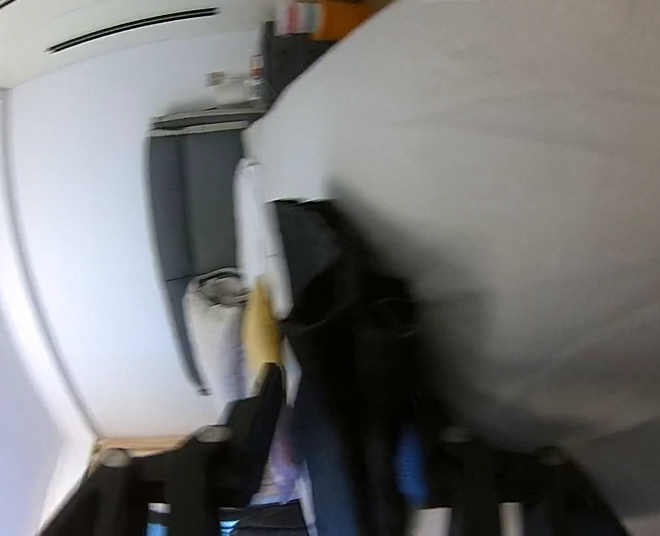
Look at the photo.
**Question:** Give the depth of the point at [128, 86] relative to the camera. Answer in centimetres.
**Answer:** Approx. 211.6 centimetres

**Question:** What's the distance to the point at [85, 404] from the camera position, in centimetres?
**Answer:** Approx. 279.9 centimetres

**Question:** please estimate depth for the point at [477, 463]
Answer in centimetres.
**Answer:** Approx. 6.1 centimetres

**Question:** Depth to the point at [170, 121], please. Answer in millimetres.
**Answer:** Approx. 2147 millimetres

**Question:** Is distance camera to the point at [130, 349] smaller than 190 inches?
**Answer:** Yes

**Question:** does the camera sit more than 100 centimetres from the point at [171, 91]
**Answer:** Yes

